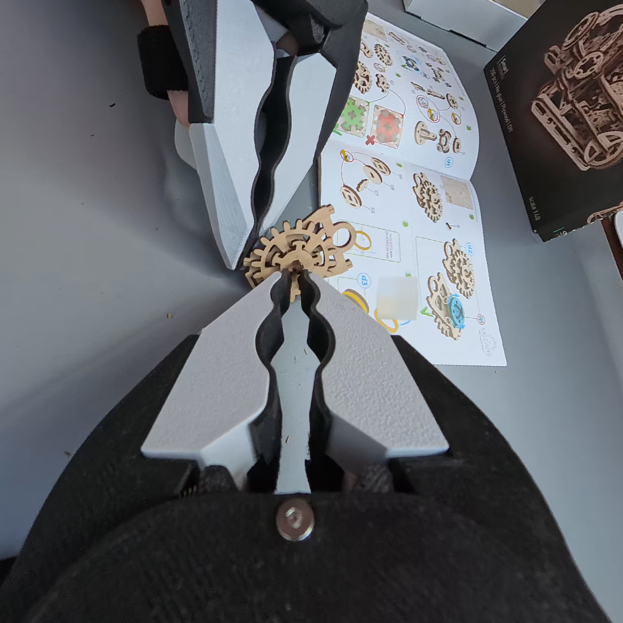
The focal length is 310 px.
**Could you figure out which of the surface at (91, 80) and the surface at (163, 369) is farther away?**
the surface at (91, 80)

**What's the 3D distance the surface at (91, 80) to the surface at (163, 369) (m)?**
roughly 0.174 meters

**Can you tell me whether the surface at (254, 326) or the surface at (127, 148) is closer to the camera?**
the surface at (254, 326)

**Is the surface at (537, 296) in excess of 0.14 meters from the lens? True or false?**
true

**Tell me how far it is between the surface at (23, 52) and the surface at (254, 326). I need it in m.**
roughly 0.190 meters

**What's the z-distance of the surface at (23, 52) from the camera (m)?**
roughly 0.147 meters

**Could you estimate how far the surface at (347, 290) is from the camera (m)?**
roughly 0.190 meters

